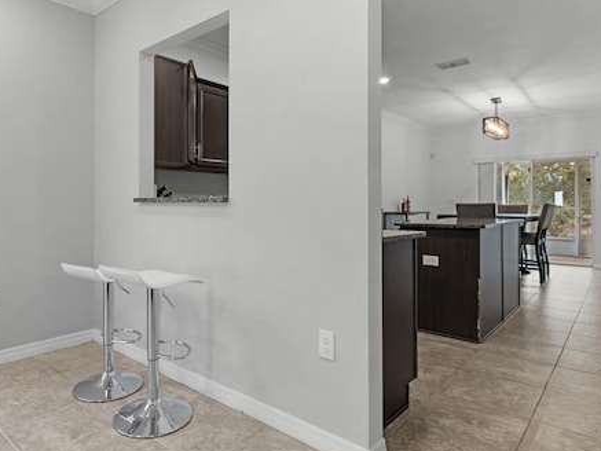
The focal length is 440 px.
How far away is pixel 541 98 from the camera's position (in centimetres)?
688

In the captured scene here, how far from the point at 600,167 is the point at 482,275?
5.79 meters

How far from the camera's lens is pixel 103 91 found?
3138 mm

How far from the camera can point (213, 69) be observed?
12.7 ft

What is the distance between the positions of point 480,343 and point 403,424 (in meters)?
1.59

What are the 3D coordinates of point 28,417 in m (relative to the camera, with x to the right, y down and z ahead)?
(-1.37, 0.97, 2.11)

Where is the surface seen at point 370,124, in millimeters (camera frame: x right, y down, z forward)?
(280, -416, 1801)

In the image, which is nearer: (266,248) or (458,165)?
(266,248)

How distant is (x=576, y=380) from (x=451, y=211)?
684 cm

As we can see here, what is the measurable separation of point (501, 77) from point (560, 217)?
14.9ft

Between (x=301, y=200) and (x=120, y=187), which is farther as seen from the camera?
(x=120, y=187)

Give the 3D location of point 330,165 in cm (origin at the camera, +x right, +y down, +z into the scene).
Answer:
(13, -26, 191)

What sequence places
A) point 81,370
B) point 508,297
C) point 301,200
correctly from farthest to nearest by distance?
point 508,297 → point 81,370 → point 301,200

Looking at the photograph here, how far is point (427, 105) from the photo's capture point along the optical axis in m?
7.26

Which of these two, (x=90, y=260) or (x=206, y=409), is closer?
(x=206, y=409)

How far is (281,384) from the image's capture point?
2136 millimetres

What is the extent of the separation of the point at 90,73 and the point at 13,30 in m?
0.58

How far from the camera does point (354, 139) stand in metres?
1.83

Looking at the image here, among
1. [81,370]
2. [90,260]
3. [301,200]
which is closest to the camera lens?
[301,200]

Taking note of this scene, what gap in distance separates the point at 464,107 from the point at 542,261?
9.06 ft

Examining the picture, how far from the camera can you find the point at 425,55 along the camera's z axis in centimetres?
476

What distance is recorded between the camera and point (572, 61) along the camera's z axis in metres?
5.04

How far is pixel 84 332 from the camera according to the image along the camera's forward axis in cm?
327
